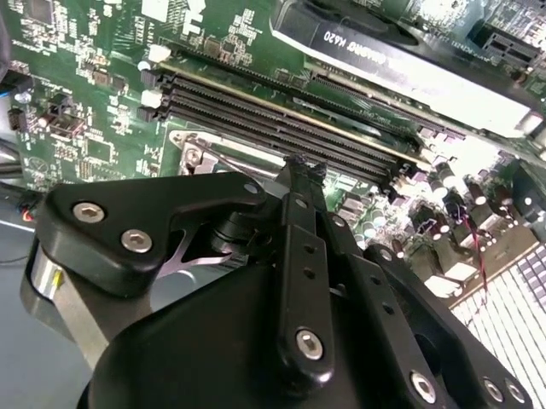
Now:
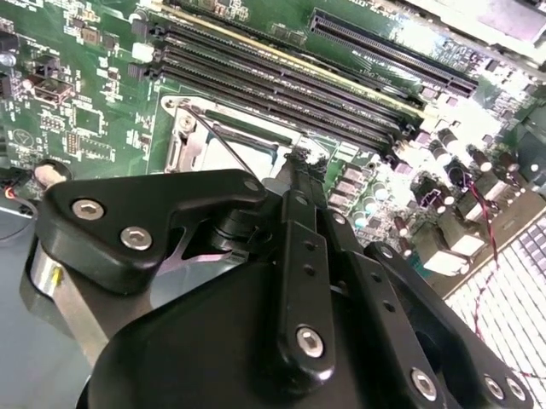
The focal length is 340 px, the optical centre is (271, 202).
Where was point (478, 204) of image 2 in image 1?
[471, 235]
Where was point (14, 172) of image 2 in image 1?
[31, 195]
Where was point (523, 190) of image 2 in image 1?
[516, 222]
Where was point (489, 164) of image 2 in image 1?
[483, 198]
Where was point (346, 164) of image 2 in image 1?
[346, 193]
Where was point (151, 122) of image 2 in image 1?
[159, 153]
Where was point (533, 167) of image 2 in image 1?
[527, 200]
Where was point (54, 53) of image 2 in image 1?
[66, 92]
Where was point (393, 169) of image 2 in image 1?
[390, 202]
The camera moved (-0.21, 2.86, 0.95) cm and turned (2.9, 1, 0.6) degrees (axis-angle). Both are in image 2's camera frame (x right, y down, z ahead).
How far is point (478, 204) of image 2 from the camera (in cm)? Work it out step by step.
In image 1: (471, 235)
Lens distortion: small
Corrected for the turn = (471, 235) rotated by (-2.9, -1, -0.6) degrees = (465, 250)
Shift in y = 250 - 204 = 46 px
Pixels from centre = 250 - 202 = 48 px
Depth = (focal length * move down - pixels from centre * move ahead) / shift = (340 * 2.86 - 48 * 0.95) / 46 = (972.4 - 45.6) / 46 = 926.8 / 46 = 20.1 cm
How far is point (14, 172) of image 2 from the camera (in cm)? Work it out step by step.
In image 1: (31, 195)
Lens distortion: small
Corrected for the turn = (31, 195) rotated by (-2.9, -1, -0.6) degrees = (22, 215)
Shift in y = 215 - 172 = 43 px
Pixels from centre = 215 - 202 = 13 px
Depth = (focal length * move down - pixels from centre * move ahead) / shift = (340 * 2.86 - 13 * 0.95) / 43 = (972.4 - 12.35) / 43 = 960.05 / 43 = 22.3 cm
